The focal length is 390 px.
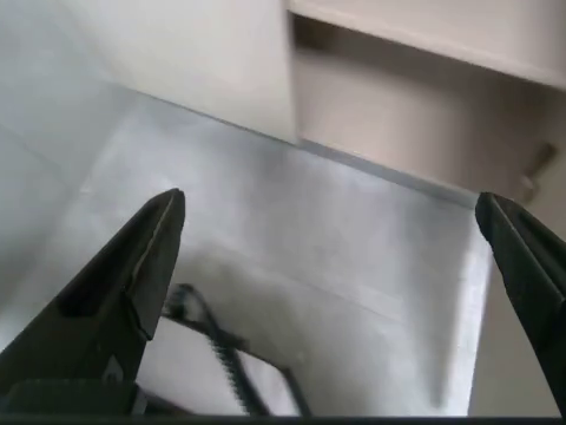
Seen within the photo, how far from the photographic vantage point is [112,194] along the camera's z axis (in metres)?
0.855

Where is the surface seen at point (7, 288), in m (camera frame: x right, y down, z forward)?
(-0.538, 0.149, 0.784)

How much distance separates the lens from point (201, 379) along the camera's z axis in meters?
0.514

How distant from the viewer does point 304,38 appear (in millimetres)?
747

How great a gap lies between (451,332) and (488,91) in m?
0.440

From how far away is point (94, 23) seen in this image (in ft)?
2.022

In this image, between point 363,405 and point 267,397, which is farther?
point 363,405

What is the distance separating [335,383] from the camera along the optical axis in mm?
694

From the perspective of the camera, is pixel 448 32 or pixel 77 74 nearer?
pixel 448 32

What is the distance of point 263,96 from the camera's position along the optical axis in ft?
2.018

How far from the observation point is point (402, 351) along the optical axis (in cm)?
68.5

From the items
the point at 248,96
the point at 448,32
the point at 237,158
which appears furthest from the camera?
the point at 237,158

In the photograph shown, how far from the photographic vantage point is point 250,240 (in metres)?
0.788

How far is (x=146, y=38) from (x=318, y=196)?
0.417m

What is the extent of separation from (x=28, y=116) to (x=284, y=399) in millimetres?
636

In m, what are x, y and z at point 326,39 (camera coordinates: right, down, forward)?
(0.083, -0.334, 0.740)

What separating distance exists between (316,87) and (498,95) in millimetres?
326

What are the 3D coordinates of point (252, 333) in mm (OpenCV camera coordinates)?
(-56, 229, 738)

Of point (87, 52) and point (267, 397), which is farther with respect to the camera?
point (87, 52)

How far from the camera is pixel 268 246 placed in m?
0.781

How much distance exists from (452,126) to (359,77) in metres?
0.192

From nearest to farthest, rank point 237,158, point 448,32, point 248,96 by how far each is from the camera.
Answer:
point 448,32
point 248,96
point 237,158

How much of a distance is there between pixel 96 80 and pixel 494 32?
711 mm
